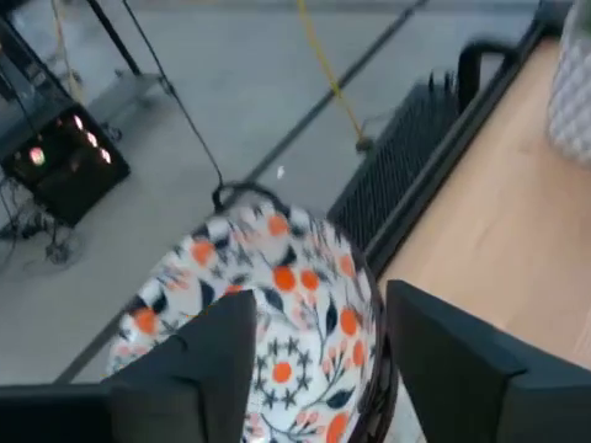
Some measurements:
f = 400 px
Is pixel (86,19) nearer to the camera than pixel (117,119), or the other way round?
Of pixel (117,119) and pixel (86,19), the shallower in depth is pixel (117,119).
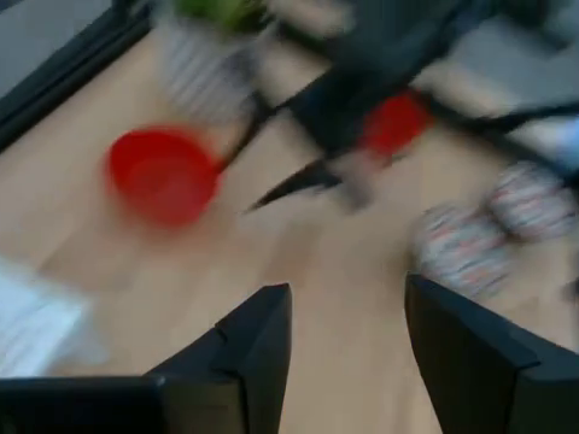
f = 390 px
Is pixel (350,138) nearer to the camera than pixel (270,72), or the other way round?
Of pixel (270,72) and pixel (350,138), the shallower in depth is pixel (350,138).
